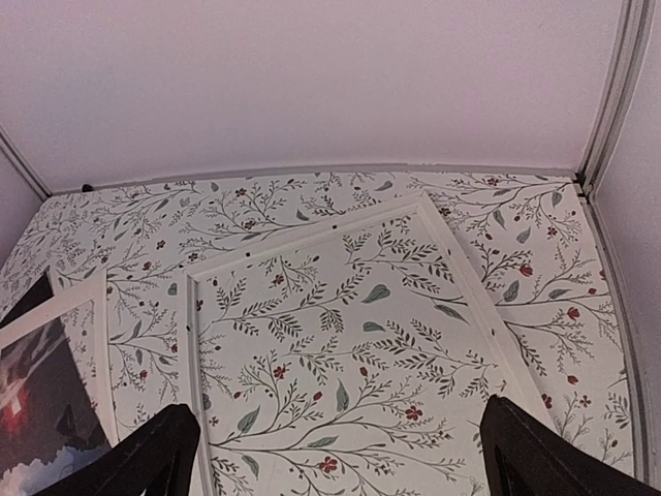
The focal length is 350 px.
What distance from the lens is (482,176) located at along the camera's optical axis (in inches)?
17.98

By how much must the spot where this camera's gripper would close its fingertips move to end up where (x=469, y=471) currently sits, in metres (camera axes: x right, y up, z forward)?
(0.117, -0.143, 0.153)

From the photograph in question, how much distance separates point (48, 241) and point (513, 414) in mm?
812

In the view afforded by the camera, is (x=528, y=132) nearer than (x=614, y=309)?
No

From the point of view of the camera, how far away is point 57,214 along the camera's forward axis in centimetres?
62.3

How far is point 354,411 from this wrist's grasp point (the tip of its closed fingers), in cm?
23.3

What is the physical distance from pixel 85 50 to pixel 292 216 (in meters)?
0.44

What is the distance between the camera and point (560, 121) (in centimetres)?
39.6

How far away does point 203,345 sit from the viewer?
1.221 feet

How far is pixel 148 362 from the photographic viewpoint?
36.9cm

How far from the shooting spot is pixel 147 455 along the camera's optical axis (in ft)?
0.22

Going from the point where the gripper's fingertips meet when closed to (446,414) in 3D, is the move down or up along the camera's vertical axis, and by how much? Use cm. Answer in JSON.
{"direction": "down", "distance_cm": 10.1}

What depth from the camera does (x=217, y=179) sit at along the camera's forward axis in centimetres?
55.7

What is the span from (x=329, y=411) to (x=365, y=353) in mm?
67

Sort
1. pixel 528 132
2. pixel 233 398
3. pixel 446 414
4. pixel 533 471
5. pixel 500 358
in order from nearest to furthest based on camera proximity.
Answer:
pixel 533 471 < pixel 446 414 < pixel 500 358 < pixel 233 398 < pixel 528 132

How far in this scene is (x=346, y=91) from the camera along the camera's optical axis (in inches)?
16.94

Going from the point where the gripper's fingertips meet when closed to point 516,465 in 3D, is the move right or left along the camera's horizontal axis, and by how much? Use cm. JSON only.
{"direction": "right", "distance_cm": 4.8}

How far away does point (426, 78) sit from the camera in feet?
1.29

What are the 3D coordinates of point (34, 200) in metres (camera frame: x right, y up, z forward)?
(-0.782, 0.118, 0.692)

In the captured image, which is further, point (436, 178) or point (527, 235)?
point (436, 178)

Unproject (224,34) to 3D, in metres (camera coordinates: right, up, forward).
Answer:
(-0.138, 0.271, 0.383)

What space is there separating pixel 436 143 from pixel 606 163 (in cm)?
26.1

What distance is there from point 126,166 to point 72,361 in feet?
1.28

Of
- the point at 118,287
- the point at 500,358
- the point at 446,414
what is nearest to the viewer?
the point at 446,414

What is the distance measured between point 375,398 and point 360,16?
1.339 feet

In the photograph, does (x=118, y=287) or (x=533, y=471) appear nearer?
(x=533, y=471)

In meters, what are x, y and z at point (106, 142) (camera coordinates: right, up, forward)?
(-0.430, 0.198, 0.558)
